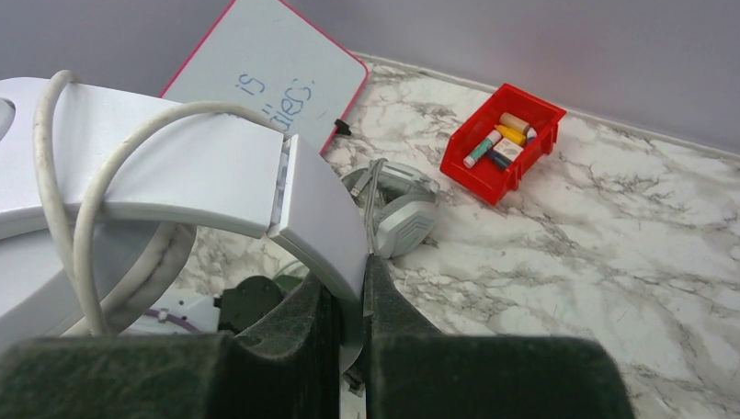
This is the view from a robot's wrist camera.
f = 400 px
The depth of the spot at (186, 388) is 0.031 meters.
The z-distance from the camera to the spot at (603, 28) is 0.556 meters.
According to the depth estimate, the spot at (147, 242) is 0.092 meters from the camera.
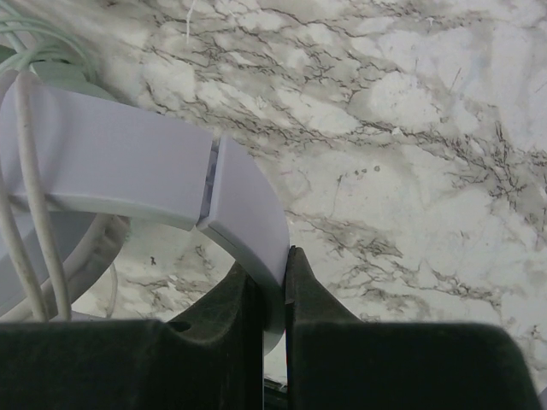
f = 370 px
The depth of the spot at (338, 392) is 0.030 meters.
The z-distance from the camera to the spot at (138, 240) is 0.357 meters.
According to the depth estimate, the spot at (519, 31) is 0.299 meters from the camera.
